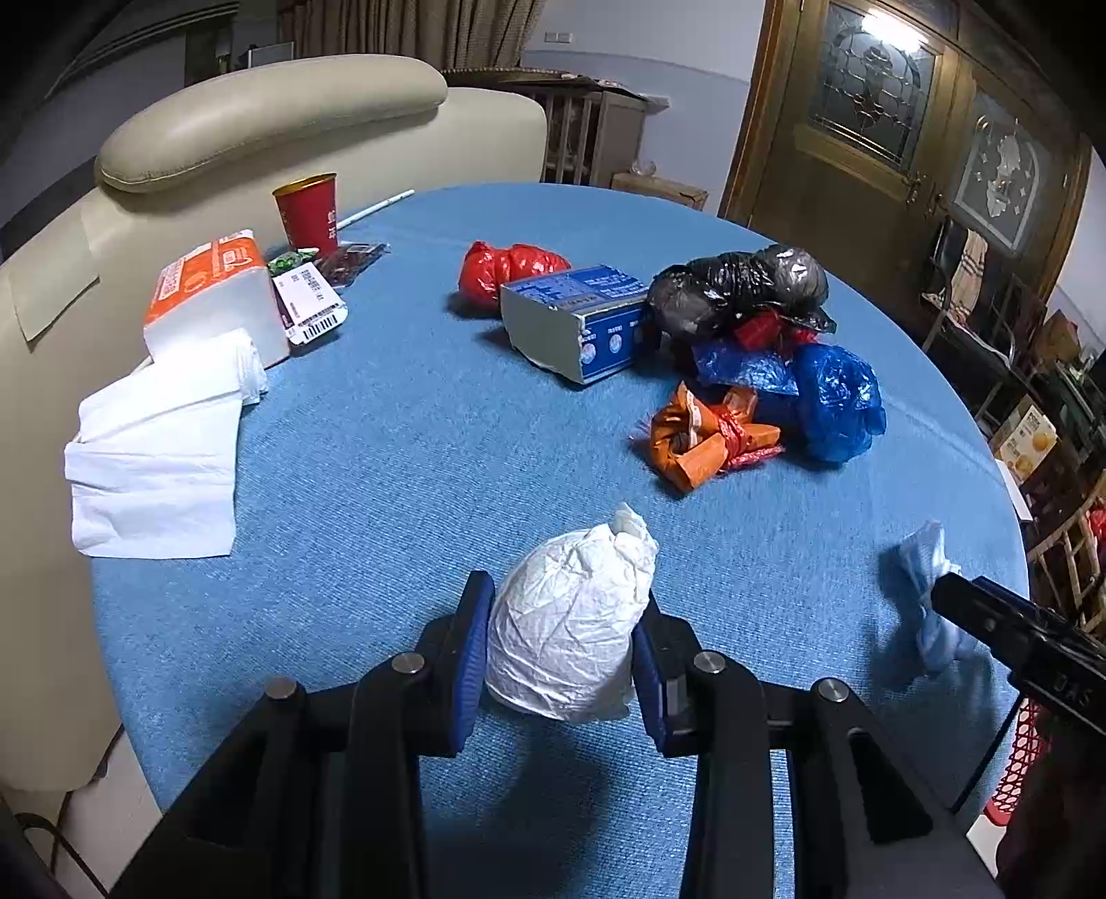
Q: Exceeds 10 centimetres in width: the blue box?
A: No.
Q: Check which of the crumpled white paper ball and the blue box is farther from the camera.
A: The blue box.
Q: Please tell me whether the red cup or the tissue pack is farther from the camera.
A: The red cup.
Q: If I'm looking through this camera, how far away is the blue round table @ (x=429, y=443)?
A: Approximately 19.9 centimetres.
